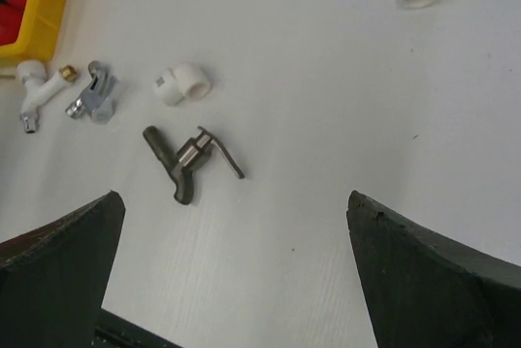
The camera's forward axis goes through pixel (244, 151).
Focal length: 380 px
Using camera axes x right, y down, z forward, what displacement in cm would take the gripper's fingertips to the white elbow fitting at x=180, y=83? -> (-6.8, -9.8, 28.1)
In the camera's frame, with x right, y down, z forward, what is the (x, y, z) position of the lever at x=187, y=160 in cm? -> (-6.1, 1.0, 41.0)
